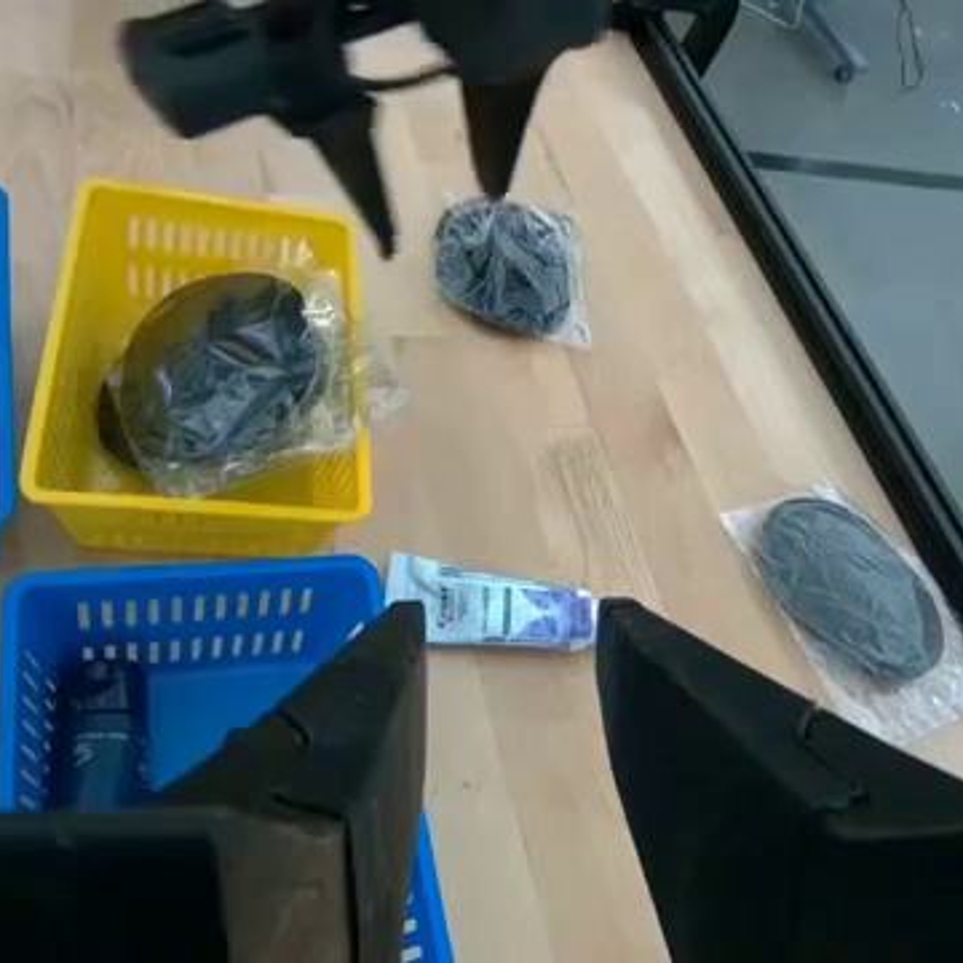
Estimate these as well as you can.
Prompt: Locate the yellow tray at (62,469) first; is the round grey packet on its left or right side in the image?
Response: Right.

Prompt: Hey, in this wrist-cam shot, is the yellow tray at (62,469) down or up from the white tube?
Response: Up.

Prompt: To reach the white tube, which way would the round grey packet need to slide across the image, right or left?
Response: Right.

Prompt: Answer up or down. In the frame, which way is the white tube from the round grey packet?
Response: Down.

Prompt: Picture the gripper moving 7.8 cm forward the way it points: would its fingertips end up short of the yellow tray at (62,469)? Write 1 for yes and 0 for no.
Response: 1

